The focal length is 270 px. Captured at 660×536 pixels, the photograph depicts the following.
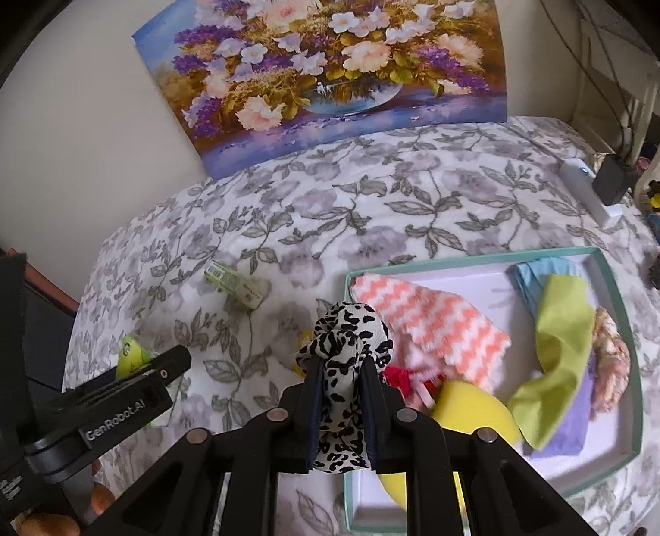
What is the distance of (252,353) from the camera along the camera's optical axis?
27.0 cm

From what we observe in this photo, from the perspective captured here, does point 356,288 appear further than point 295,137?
No

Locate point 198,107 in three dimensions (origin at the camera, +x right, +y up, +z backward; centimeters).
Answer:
(-24.1, 30.2, -38.0)

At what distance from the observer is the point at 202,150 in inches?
17.68

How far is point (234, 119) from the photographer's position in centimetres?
40.7

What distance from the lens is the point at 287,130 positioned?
16.90 inches

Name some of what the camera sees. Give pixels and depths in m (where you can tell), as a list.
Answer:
- flower painting [333, 69]: 0.341 m
- teal-rimmed tray [614, 293]
- yellow sponge [476, 413]: 0.138 m
- coral zigzag cloth [433, 323]: 0.191 m
- leopard-print scrunchie [346, 336]: 0.120 m
- lime cloth [558, 336]: 0.151 m

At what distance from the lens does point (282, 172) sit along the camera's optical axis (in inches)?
17.11

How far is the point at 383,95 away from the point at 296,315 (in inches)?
14.85

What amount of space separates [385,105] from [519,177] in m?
0.245

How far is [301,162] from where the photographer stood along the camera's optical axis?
434mm

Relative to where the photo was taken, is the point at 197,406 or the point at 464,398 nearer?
the point at 464,398

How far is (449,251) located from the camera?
0.871 feet

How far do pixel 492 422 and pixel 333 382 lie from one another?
0.407 ft

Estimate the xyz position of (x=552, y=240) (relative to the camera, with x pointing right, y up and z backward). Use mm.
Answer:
(262, 41, -233)

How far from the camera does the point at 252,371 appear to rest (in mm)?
258

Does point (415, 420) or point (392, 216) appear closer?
point (415, 420)

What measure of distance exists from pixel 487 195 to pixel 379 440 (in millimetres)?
329
